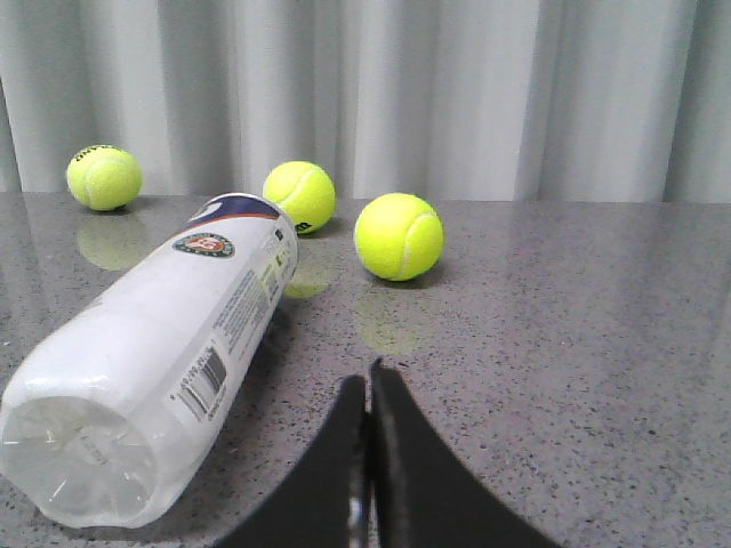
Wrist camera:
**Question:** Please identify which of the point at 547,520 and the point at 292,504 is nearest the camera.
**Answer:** the point at 292,504

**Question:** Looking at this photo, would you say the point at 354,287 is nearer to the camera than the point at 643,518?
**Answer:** no

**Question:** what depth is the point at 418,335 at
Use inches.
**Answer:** 14.0 in

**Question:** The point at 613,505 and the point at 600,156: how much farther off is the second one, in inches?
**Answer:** 16.8 in

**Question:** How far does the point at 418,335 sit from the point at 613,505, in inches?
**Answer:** 6.0 in

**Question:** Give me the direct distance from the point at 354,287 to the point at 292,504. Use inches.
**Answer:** 13.8 in

